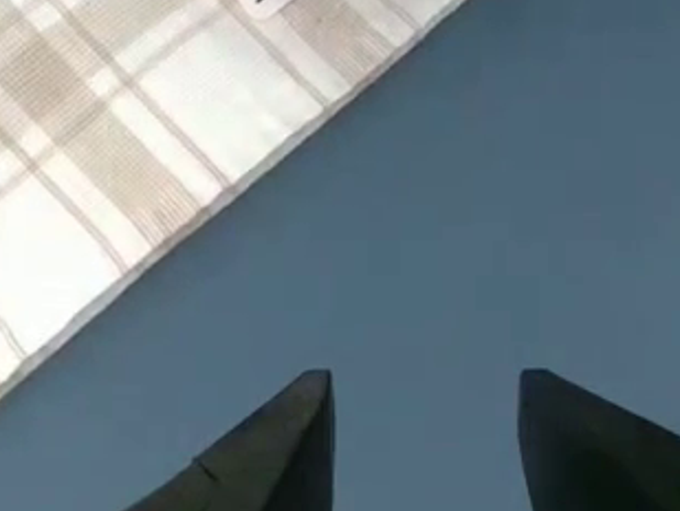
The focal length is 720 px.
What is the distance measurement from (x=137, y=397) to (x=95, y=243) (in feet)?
0.162

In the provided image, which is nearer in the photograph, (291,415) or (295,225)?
(291,415)

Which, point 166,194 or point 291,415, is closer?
point 291,415

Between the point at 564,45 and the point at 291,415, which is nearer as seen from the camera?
the point at 291,415

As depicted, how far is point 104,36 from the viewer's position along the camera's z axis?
0.759ft

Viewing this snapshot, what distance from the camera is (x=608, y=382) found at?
0.785 feet

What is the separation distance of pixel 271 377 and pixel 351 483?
0.043m

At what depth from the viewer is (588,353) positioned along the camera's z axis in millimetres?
239

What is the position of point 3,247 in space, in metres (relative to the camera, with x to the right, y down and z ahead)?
(-0.103, -0.002, 0.221)

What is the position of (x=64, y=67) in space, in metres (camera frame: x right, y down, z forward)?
(-0.086, -0.059, 0.229)

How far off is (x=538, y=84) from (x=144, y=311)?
15.2cm

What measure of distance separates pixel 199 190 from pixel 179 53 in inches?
1.77

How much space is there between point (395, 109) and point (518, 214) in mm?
55

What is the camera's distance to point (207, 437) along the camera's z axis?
22.4 centimetres

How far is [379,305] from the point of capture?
233 mm

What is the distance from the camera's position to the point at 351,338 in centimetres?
23.1

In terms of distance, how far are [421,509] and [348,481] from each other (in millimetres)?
26

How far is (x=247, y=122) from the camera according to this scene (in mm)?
232

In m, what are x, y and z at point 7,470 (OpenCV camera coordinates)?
(-0.101, 0.066, 0.216)

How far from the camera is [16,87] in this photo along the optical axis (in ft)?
0.744

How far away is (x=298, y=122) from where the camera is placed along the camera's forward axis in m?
0.233
